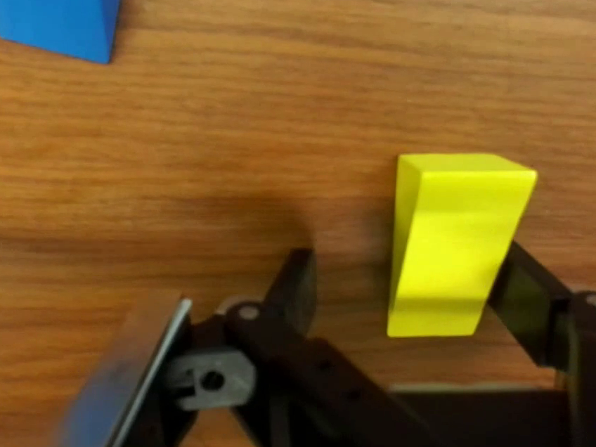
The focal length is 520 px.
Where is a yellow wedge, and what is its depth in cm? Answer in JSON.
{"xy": [457, 249], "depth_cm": 15.1}
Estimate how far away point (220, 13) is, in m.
0.154
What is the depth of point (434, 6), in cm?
15.7
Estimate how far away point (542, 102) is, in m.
0.167
